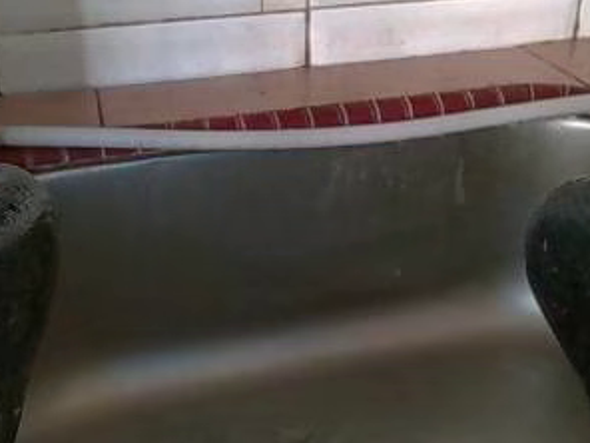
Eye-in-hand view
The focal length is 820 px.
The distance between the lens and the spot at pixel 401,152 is 0.44 m.
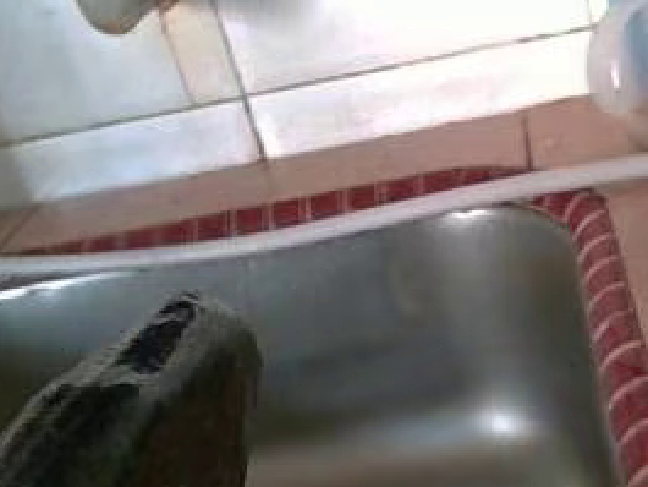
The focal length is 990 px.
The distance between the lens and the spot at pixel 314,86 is 0.54 m.
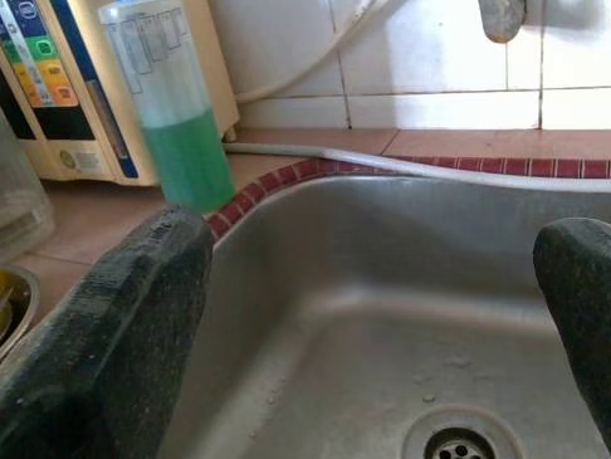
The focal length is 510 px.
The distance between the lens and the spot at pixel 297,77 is 0.52 m.
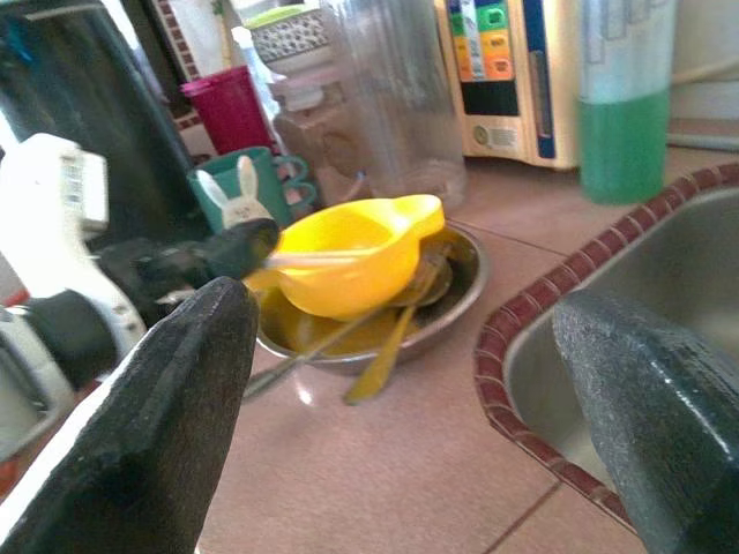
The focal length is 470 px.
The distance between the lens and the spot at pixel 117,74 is 0.42 m.
